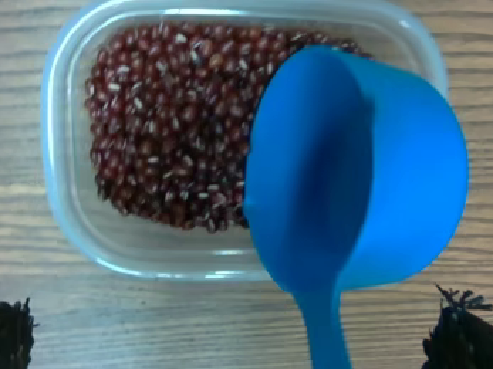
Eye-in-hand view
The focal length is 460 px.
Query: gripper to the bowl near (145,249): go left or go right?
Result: Left
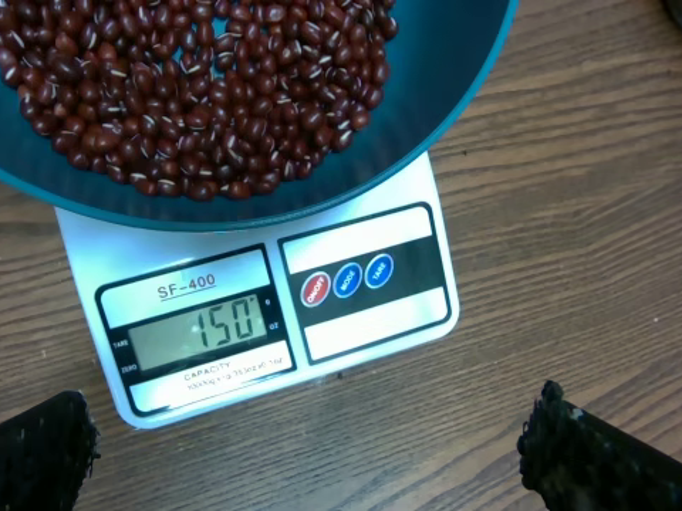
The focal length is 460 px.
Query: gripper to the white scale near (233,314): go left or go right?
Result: Left
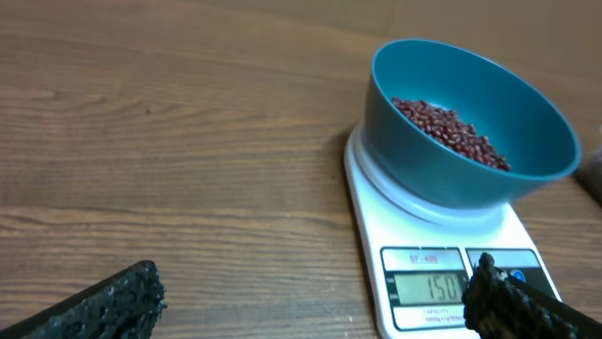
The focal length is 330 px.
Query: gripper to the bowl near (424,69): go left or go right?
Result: Right
